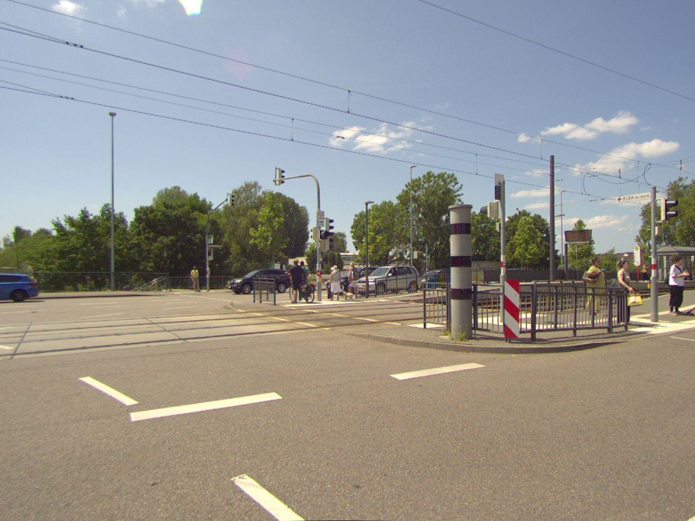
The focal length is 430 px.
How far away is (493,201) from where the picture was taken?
438 inches

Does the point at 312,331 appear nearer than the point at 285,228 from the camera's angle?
Yes

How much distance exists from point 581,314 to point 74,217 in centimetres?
5611

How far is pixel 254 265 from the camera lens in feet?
203

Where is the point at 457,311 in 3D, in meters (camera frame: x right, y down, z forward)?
(2.09, 0.94, 8.18)

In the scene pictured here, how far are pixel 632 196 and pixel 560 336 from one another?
257 inches

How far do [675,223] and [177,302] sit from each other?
86.8 meters

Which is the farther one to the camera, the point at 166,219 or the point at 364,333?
the point at 166,219

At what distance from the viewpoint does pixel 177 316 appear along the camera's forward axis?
37.2 feet

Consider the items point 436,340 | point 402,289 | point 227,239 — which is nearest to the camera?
point 436,340

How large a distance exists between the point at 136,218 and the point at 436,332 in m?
57.6

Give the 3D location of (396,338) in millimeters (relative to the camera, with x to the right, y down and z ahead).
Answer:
(909, 1388, 7895)

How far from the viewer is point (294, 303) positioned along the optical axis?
613 inches

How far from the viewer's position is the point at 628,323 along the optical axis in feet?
33.5

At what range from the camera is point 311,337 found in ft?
27.1

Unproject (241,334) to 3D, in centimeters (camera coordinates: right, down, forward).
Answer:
(-209, 140, 839)

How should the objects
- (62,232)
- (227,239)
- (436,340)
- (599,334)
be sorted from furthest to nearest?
1. (227,239)
2. (62,232)
3. (599,334)
4. (436,340)

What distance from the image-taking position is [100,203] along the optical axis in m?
56.6

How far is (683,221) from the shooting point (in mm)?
74375

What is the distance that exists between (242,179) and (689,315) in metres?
60.5

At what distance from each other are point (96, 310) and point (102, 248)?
43.5 m

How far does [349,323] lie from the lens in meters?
9.93
